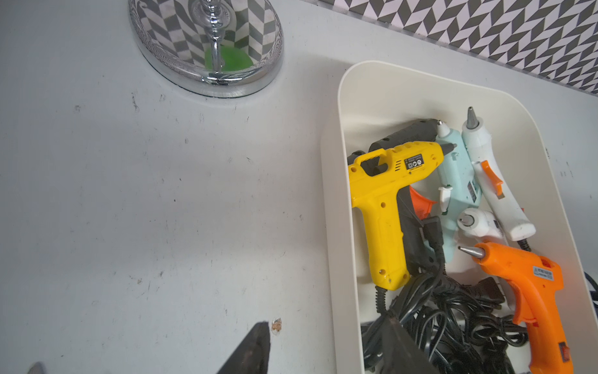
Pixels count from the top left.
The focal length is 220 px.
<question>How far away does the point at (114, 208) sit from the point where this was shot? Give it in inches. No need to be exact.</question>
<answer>7</answer>
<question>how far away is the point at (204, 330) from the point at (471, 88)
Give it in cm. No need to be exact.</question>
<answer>36</answer>
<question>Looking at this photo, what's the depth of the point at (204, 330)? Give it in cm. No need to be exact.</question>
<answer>18</answer>
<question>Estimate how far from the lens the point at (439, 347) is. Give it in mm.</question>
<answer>198</answer>
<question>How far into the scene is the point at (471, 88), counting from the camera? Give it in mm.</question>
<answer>247</answer>
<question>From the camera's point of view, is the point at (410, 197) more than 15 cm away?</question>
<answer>yes</answer>
